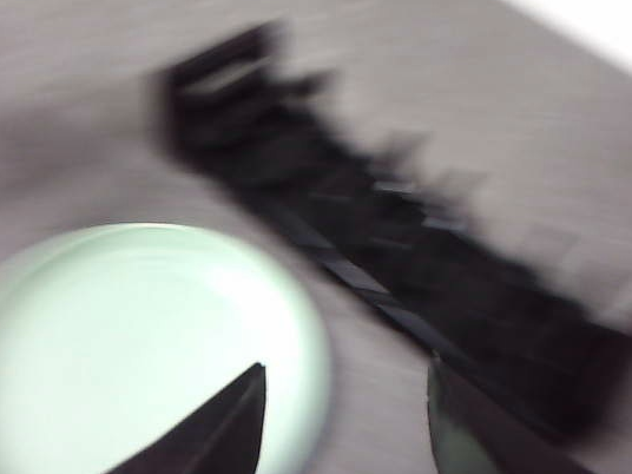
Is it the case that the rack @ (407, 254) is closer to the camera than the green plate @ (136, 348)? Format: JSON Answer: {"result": false}
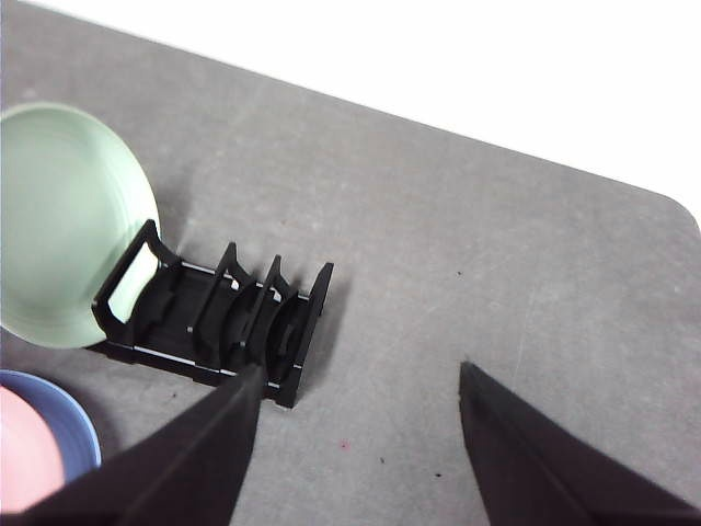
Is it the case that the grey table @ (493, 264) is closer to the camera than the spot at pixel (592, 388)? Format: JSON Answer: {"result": false}
